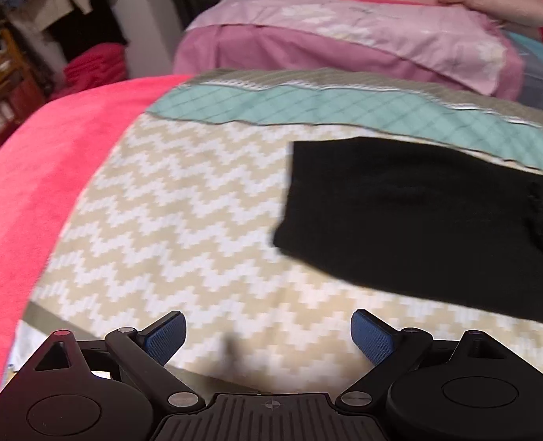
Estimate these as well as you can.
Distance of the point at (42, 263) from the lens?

The point at (42, 263) sits 8.9 in from the camera.

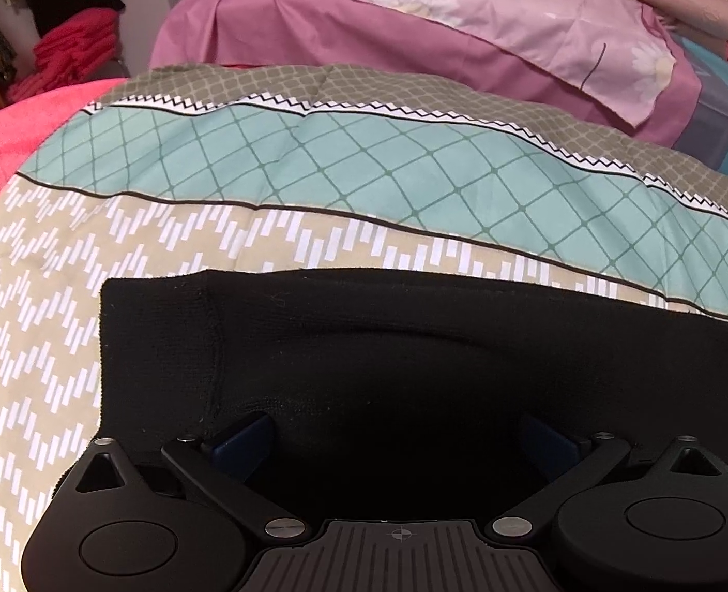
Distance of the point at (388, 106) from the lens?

The point at (388, 106) sits 8.8 in from the camera.

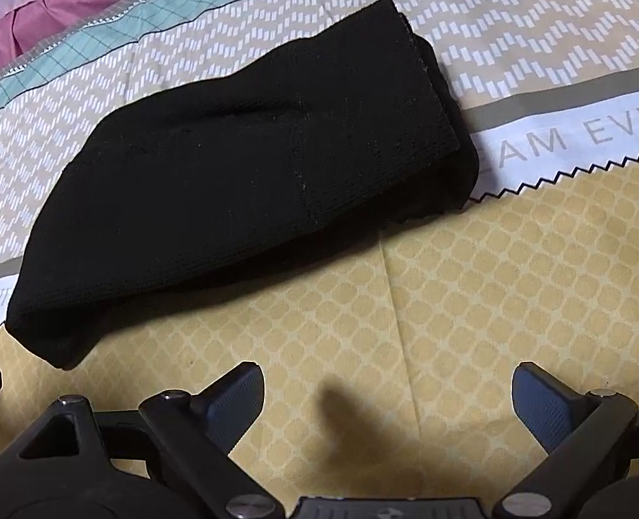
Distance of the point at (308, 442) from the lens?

The point at (308, 442) sits 7.1 in from the camera.

